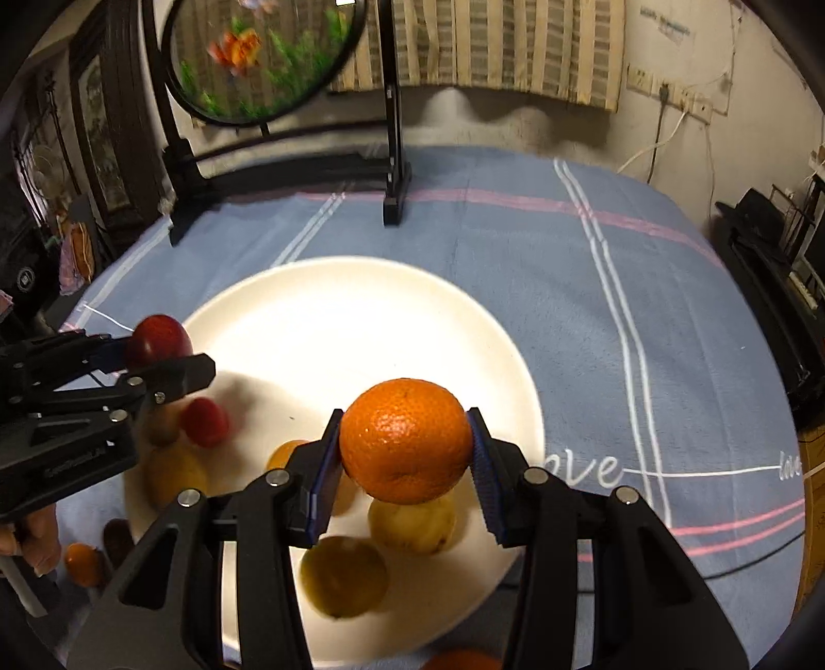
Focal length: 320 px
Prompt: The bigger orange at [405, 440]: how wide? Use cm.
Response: My estimate is 4.2 cm.

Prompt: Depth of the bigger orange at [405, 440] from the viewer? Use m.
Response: 0.089 m.

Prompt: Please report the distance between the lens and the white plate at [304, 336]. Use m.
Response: Somewhere near 0.217 m.

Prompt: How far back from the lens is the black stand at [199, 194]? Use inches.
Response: Close to 15.1 in.

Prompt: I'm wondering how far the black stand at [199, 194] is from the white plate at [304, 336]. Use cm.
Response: Straight line: 38.0 cm.

